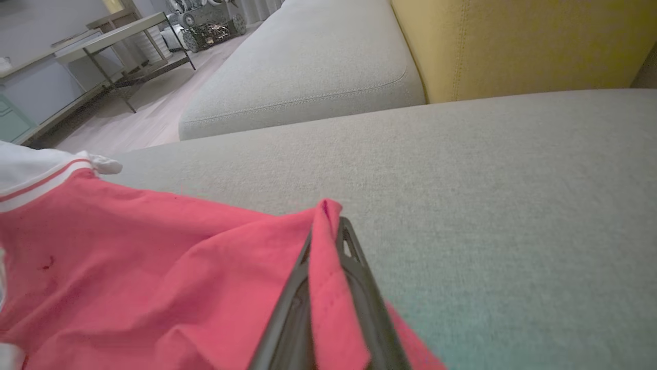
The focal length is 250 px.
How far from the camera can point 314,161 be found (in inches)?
10.64

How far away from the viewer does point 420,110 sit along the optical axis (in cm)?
31.3

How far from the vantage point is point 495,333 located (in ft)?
0.438

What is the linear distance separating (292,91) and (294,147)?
264 mm

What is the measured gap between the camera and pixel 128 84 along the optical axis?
2.133m

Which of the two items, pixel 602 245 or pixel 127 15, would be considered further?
pixel 127 15

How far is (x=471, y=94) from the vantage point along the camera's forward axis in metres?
0.415

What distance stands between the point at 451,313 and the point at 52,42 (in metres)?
3.414

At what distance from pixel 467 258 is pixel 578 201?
0.318ft

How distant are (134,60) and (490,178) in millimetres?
3778

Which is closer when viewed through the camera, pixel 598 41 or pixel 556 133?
pixel 556 133

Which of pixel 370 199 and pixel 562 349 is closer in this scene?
pixel 562 349

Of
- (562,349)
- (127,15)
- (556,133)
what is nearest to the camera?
(562,349)

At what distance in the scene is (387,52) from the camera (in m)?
0.540

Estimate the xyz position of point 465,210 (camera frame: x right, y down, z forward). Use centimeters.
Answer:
(10.2, 0.4, 18.7)

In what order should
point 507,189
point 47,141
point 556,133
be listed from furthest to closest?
point 47,141
point 556,133
point 507,189

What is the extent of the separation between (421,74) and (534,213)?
452mm

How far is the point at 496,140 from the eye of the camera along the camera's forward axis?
0.777 feet

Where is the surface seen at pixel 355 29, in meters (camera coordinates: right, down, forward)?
(0.071, -0.454, 0.645)

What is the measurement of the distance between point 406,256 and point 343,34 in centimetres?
65.1

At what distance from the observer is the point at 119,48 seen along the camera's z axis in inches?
97.94

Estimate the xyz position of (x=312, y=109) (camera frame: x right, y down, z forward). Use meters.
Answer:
(-0.032, -0.191, 0.501)

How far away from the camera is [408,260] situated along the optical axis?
0.558 feet
